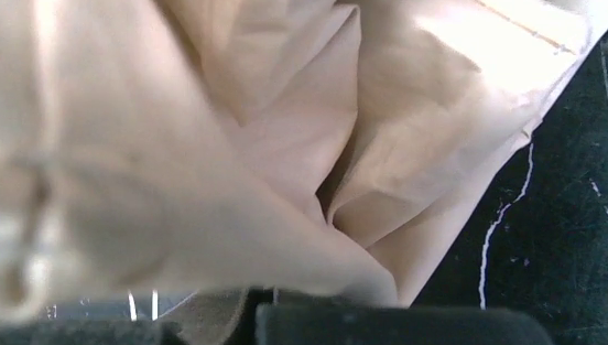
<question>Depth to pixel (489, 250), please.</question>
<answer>Approximately 0.113 m.</answer>
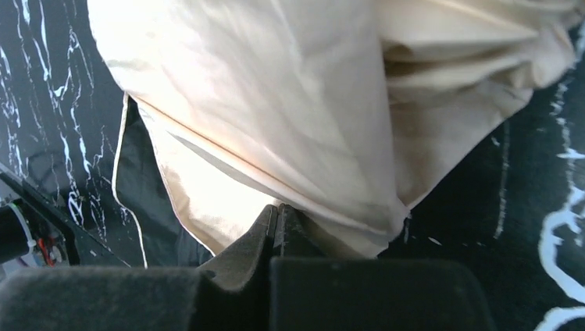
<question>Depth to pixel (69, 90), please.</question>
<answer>Approximately 0.252 m.</answer>
